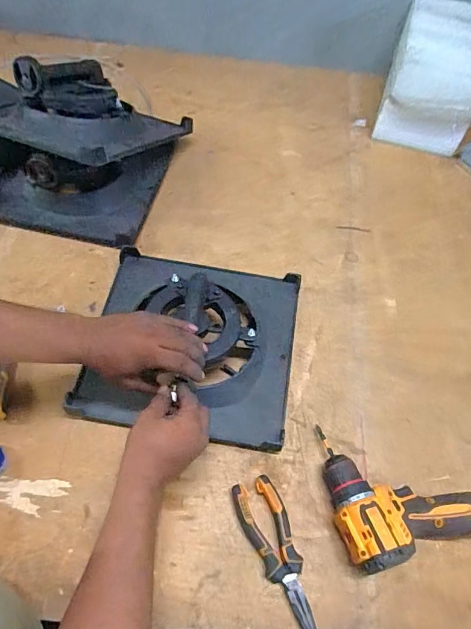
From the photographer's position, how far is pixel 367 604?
42.2cm

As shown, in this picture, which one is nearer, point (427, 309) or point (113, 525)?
point (113, 525)

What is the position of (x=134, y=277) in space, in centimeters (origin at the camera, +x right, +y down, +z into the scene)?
(-16.7, -4.9, 69.7)

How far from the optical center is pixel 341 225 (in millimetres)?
821

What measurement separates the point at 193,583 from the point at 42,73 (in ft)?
2.473

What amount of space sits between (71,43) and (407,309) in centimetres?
99.6

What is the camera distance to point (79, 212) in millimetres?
754

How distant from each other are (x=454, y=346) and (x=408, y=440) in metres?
0.198

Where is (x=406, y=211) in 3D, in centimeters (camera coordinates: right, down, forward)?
(32.6, -17.9, 84.3)

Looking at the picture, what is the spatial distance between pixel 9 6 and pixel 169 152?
0.920 m

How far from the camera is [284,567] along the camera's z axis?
0.428 m

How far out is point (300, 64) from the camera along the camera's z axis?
118.9cm

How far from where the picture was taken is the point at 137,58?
1103 millimetres

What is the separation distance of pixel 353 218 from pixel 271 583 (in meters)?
0.656

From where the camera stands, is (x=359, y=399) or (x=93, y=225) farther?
(x=93, y=225)

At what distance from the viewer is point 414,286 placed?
2.429 feet

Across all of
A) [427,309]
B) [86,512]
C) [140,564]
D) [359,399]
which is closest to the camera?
[140,564]

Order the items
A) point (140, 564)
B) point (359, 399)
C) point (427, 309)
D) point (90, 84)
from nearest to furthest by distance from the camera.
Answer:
point (140, 564)
point (359, 399)
point (427, 309)
point (90, 84)

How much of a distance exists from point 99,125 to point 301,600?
0.762m

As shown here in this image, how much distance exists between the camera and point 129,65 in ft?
3.572

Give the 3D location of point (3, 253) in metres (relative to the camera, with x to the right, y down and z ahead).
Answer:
(-0.396, -0.090, 0.719)

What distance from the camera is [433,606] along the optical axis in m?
0.429
